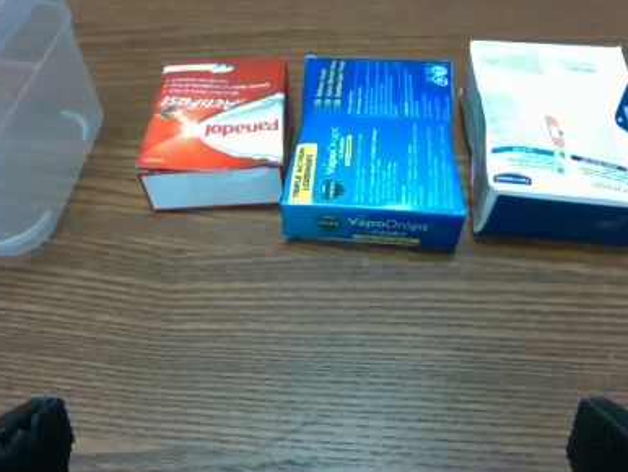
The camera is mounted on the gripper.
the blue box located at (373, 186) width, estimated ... 7.3 centimetres.
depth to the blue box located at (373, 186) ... 23.7 centimetres.
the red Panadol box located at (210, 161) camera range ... 25.1 centimetres.
